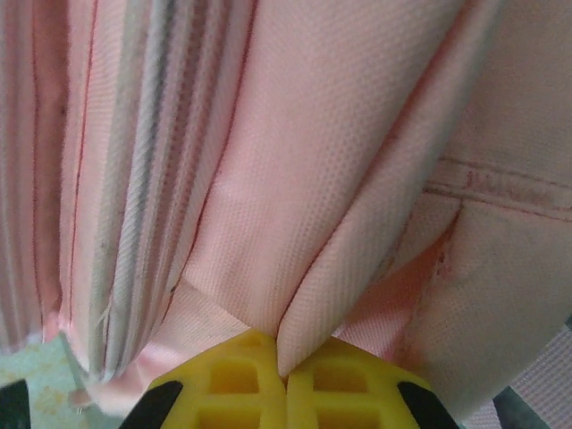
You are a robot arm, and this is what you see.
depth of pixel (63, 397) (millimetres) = 710
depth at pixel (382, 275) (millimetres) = 77
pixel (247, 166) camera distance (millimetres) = 70
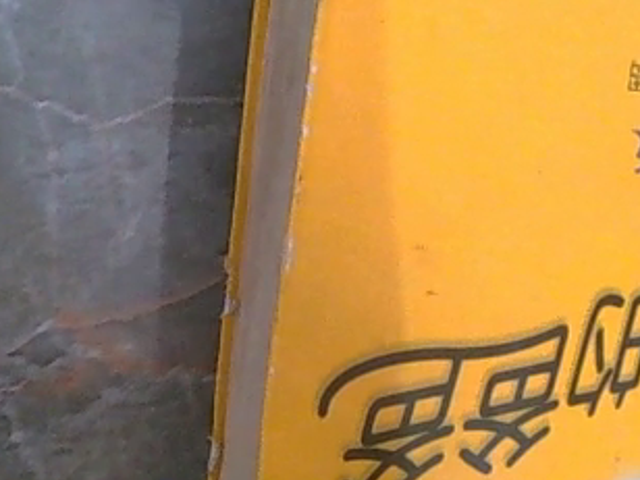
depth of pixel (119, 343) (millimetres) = 85
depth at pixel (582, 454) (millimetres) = 101
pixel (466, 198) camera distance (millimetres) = 87
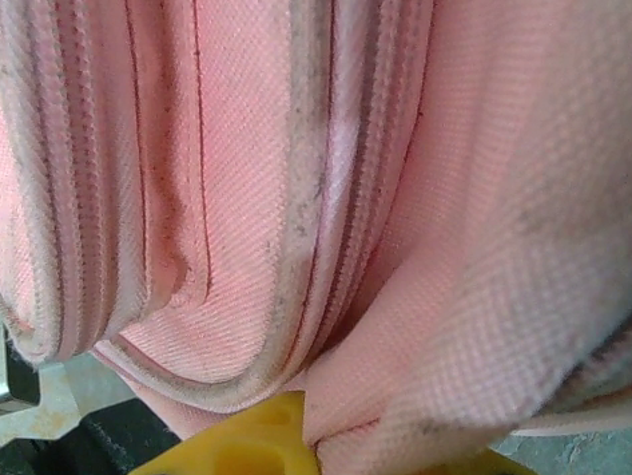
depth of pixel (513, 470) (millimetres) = 65
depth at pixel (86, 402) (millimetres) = 737
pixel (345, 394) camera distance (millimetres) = 63
